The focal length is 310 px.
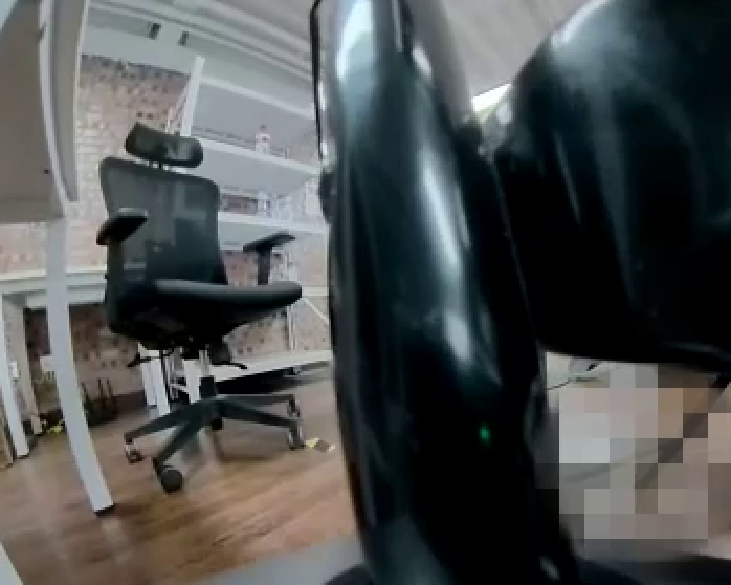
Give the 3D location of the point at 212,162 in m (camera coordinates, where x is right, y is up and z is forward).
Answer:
(-0.962, 0.802, 1.981)

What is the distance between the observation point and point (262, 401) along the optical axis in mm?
1188

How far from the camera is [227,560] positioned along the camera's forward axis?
43.1 centimetres

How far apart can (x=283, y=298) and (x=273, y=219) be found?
1.154m

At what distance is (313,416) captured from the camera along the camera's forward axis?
4.258 feet

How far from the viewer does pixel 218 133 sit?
238.0 centimetres

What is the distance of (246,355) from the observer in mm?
2452

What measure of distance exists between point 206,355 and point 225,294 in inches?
11.17

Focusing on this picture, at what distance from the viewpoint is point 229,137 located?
2.450 metres

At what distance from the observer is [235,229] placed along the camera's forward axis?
6.723ft

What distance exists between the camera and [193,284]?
844 mm

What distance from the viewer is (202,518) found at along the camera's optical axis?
57.7 centimetres

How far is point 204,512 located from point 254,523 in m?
0.151

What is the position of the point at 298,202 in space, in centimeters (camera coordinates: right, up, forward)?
(-55.7, 73.2, 270.0)

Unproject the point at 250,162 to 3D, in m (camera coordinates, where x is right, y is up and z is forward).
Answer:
(-0.747, 0.819, 2.058)
